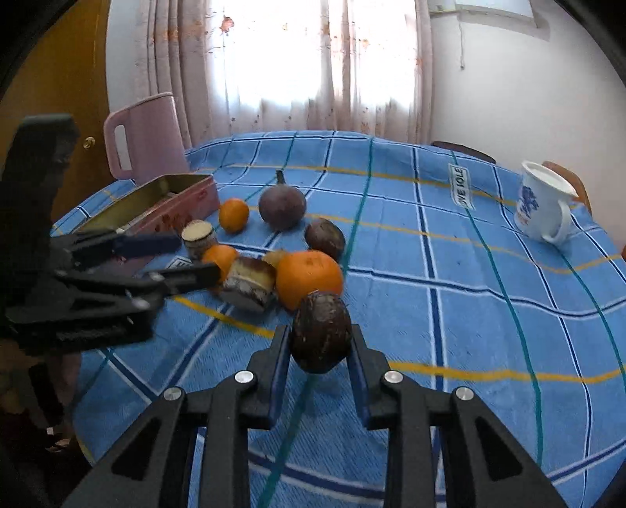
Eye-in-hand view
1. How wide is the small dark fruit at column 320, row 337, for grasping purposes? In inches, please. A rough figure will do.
1 inch
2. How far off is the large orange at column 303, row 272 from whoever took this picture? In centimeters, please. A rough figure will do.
15 centimeters
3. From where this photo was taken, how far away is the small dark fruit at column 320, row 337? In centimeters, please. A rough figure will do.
10 centimeters
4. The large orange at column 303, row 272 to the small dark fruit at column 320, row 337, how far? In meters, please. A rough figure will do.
0.06 meters
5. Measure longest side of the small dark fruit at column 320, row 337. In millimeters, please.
38 millimeters
